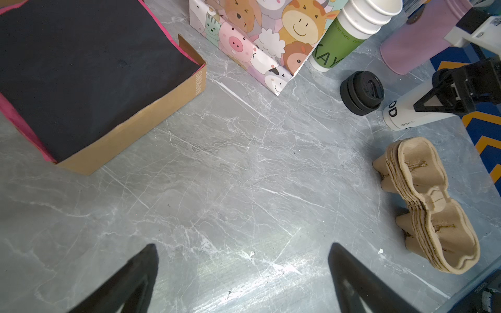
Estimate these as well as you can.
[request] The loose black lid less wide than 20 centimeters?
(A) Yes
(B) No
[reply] (A)
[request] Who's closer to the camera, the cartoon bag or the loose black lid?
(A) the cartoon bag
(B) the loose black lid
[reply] (A)
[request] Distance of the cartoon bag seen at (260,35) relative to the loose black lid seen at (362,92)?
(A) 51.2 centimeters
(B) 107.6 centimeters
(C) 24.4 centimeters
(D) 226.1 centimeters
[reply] (C)
